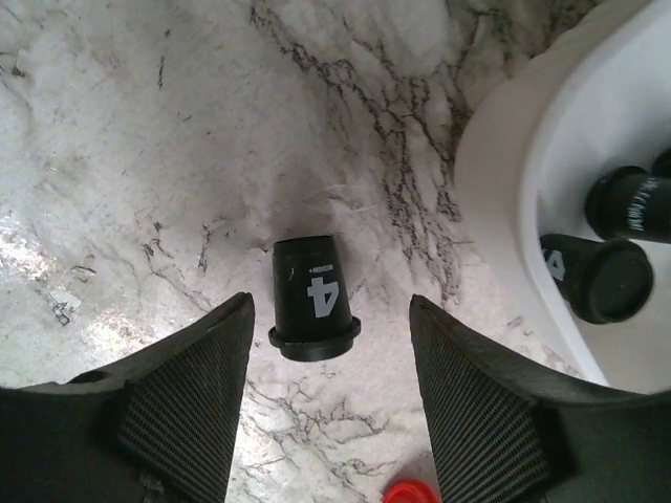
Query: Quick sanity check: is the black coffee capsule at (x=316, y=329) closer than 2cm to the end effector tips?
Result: yes
